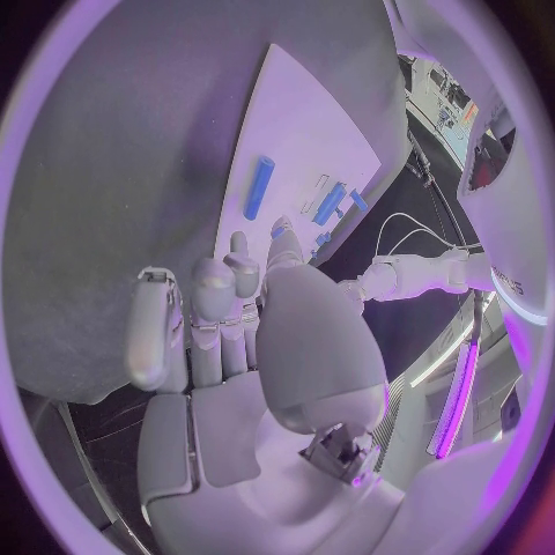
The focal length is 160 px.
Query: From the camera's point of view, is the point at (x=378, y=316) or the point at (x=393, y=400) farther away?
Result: The point at (x=393, y=400)
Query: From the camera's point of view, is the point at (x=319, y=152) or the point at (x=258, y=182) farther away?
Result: The point at (x=319, y=152)
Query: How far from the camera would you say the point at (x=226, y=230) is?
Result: 0.160 m
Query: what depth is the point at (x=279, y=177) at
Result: 0.151 m
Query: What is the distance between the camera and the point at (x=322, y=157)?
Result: 0.164 m
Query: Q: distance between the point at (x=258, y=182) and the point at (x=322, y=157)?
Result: 0.102 m
